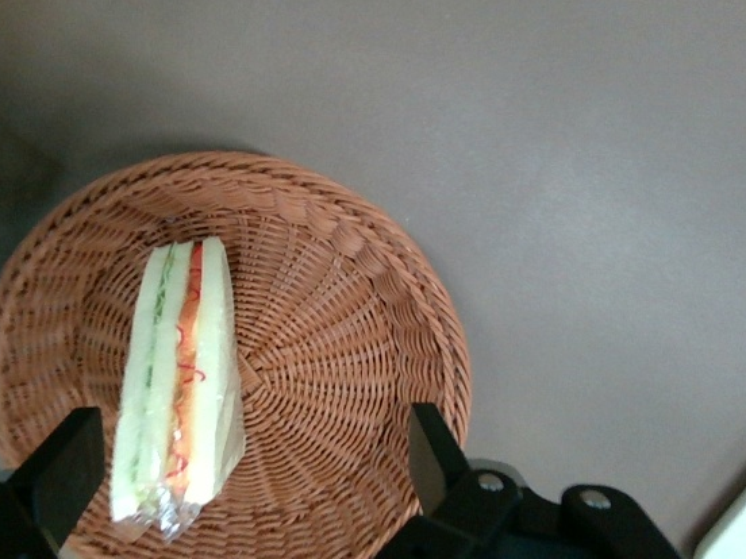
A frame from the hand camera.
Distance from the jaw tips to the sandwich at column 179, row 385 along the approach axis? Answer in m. 0.099
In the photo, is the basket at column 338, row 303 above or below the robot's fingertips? above
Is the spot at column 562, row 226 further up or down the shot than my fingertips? up
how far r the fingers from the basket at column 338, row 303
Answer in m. 0.178
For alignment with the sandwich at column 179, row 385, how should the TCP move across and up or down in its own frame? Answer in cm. 6.3 to the left, 3.8 down
